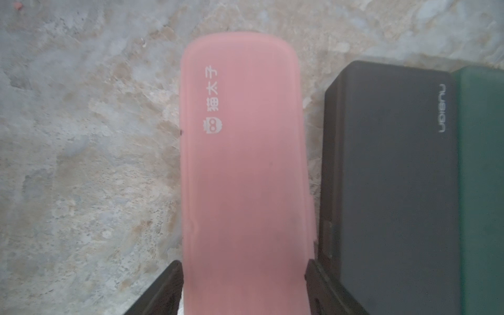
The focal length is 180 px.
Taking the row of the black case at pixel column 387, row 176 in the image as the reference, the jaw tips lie below it.
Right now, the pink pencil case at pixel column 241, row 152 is 5.8 cm from the gripper tips.
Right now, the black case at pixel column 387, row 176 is 9.1 cm from the gripper tips.
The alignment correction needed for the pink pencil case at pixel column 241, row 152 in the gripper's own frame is 0.3 cm left and 4.8 cm up.
